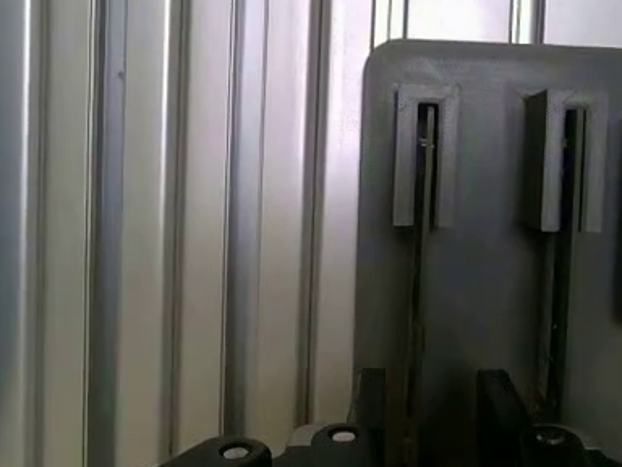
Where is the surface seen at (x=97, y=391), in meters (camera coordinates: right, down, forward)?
(-0.063, 0.047, 0.200)

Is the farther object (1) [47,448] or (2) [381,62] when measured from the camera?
(1) [47,448]

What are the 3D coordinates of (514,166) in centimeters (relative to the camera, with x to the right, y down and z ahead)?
(5.6, -1.9, 17.1)

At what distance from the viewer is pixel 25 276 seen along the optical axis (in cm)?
19.7

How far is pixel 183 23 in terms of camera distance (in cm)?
18.7

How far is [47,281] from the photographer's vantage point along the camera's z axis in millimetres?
197

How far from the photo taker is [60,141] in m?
0.193

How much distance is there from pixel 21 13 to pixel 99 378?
0.109 metres

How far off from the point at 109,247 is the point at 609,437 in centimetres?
15.5

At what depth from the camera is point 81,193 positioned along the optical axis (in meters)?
0.194

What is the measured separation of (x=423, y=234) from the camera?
150 millimetres

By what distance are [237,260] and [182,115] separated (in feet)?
0.148

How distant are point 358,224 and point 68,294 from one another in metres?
0.088

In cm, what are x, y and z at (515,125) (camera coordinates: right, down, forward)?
(5.7, -3.0, 17.0)

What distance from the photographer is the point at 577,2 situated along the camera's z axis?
0.173 metres

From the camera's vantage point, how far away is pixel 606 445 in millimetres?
176

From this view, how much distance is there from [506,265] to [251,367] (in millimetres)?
81

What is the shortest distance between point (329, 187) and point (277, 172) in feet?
0.052

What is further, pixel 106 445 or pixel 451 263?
pixel 106 445

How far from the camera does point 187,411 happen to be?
0.647 ft
